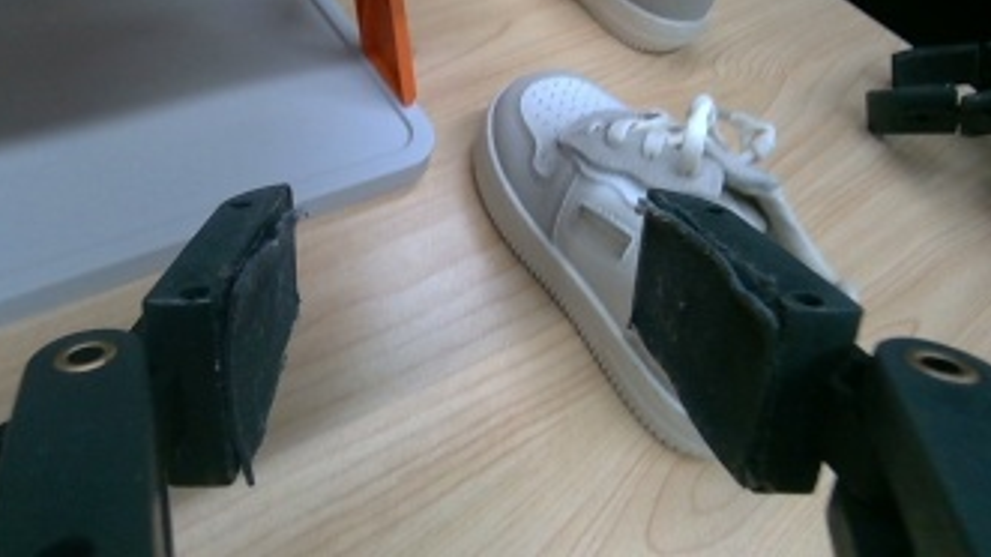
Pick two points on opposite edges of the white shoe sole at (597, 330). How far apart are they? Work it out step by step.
Real size ~ 13.1 cm
Endpoints: (476, 142), (672, 446)
Size in pixels = sqrt((672 - 476)**2 + (446 - 142)**2) = 362 px
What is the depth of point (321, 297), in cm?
22.6
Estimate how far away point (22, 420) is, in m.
0.06
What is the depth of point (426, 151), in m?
0.26
